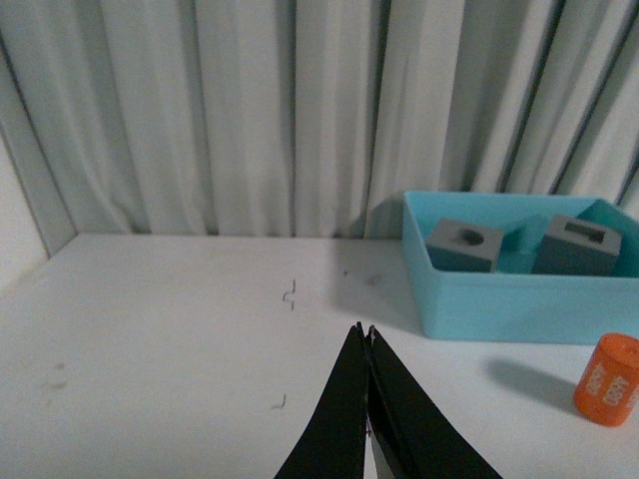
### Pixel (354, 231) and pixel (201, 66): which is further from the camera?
Pixel (354, 231), it's more distant.

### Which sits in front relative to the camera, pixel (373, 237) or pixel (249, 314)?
Pixel (249, 314) is closer.

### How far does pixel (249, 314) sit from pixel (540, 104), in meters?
Just about 0.510 m.

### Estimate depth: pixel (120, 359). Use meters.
Its depth is about 0.453 m.

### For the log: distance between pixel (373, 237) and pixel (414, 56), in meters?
Roughly 0.296 m in a straight line.

